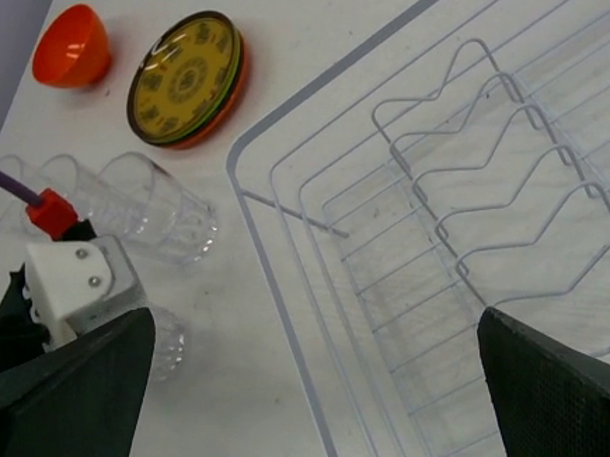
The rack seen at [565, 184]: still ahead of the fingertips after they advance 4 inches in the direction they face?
yes
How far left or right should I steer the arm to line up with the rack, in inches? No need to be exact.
6 inches to the right
